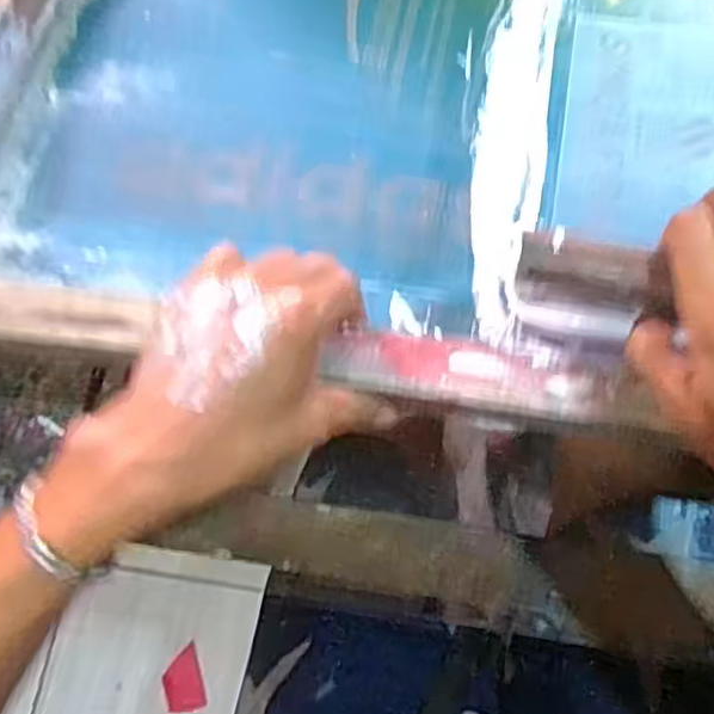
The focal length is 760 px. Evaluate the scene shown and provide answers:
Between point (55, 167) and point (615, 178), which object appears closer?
point (615, 178)

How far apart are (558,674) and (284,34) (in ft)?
1.495

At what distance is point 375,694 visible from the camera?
51.0cm

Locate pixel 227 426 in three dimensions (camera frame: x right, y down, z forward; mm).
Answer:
(-49, 26, 327)

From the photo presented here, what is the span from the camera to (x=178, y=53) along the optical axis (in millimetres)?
519

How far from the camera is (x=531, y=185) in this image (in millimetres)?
447

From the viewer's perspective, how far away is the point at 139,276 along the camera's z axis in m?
0.462

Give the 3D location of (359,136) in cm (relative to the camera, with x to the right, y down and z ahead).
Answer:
(0.4, -14.2, 47.6)

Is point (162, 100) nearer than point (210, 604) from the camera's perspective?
Yes

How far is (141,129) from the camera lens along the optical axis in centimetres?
49.9

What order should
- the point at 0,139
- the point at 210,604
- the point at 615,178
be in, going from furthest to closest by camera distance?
the point at 210,604 > the point at 0,139 > the point at 615,178

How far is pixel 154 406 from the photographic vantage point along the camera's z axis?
33.4 cm

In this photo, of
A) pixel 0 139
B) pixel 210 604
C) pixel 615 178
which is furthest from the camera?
pixel 210 604

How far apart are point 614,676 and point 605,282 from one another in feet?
0.948

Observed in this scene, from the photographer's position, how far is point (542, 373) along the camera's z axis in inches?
14.41

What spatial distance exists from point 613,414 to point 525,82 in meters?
0.239

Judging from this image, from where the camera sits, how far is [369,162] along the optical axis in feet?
1.542

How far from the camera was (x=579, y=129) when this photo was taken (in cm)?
45.5

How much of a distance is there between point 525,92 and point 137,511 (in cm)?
33.4

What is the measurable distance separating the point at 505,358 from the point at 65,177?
0.989 feet

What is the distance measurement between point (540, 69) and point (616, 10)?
0.249 ft

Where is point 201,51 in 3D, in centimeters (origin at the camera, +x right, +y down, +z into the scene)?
(-10.3, -20.9, 51.7)
